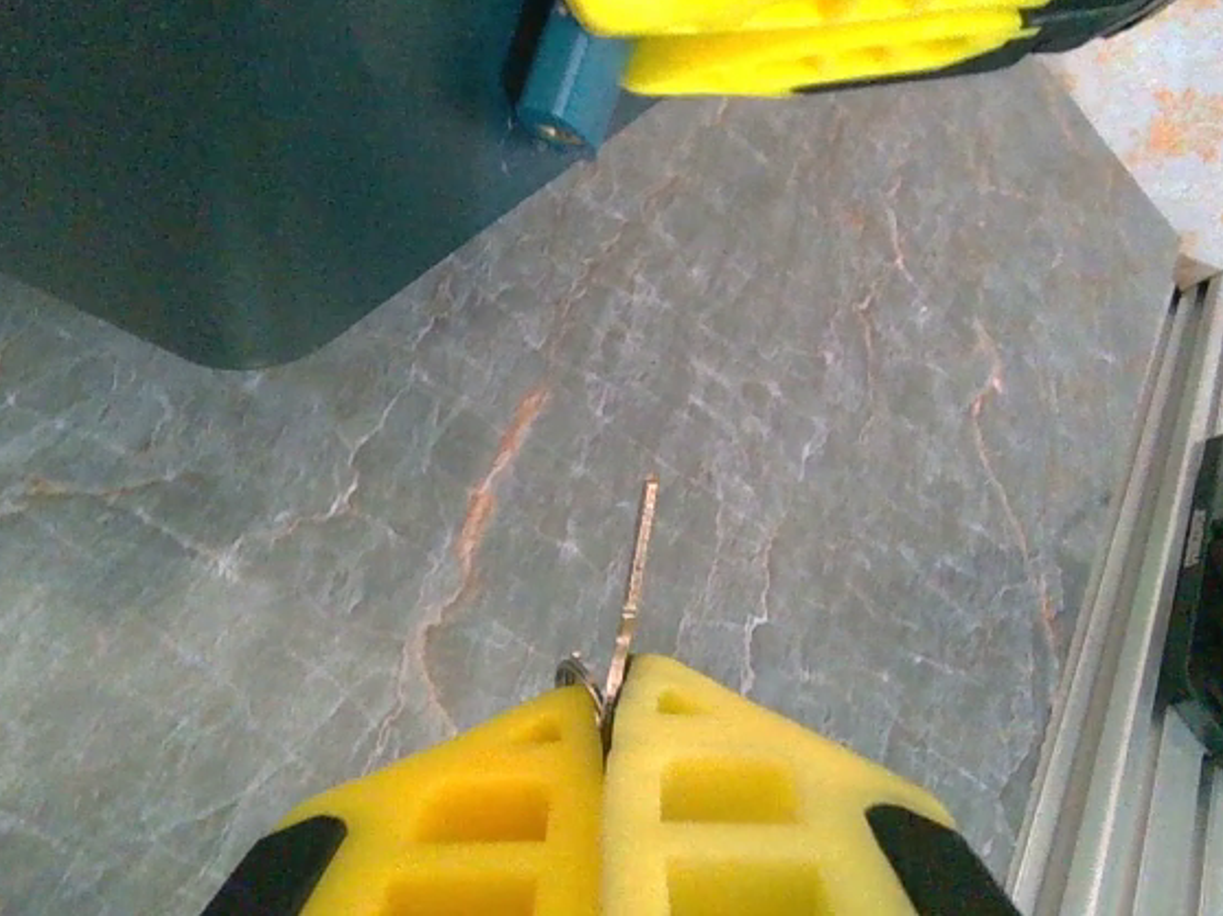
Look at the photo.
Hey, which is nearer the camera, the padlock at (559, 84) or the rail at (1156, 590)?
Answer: the padlock
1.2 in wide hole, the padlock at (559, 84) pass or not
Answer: yes
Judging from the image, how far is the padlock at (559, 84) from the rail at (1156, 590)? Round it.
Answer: ~36 cm
